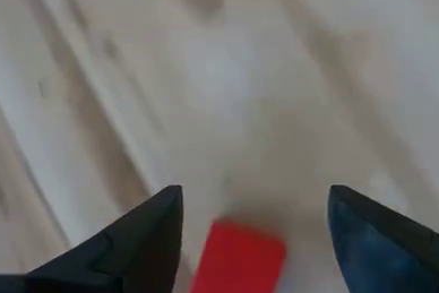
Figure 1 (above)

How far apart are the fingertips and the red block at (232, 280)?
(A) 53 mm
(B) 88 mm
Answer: (A)
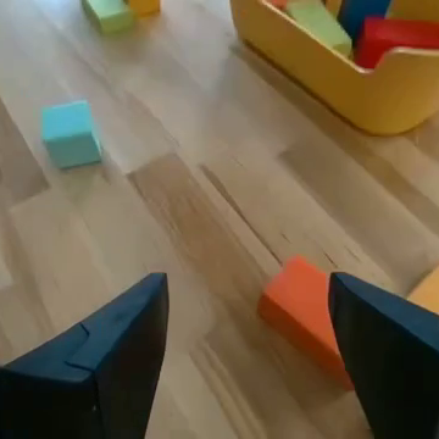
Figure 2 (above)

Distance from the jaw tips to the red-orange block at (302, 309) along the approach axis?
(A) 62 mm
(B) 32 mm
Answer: (A)
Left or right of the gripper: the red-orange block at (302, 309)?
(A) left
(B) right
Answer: (B)
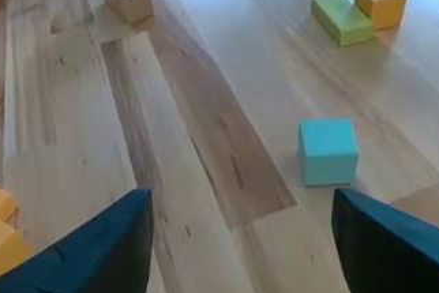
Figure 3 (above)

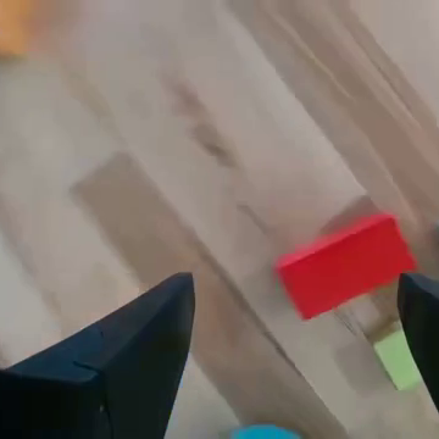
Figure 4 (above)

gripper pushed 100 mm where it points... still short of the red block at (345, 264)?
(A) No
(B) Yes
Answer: (A)
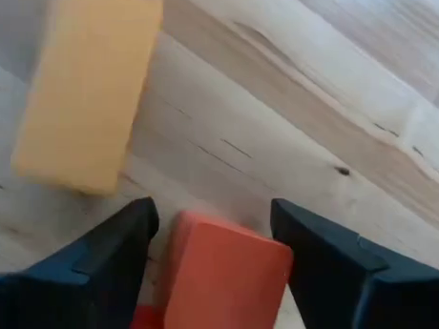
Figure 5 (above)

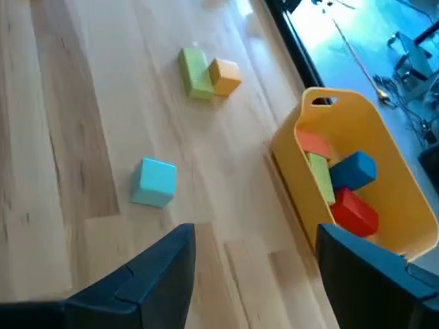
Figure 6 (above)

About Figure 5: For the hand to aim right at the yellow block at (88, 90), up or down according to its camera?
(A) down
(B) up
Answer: (B)
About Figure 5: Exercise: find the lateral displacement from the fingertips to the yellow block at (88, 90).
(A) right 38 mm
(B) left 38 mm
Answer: (B)
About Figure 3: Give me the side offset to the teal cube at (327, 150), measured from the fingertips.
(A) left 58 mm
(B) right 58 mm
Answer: (B)
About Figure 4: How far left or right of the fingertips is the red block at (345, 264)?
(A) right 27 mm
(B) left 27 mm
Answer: (A)
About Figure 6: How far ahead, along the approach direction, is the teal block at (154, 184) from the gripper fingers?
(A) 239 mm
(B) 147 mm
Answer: (B)
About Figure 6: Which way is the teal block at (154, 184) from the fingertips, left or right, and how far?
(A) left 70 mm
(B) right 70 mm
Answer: (A)
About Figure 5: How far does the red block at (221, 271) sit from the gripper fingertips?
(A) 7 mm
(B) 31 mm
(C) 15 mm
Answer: (B)
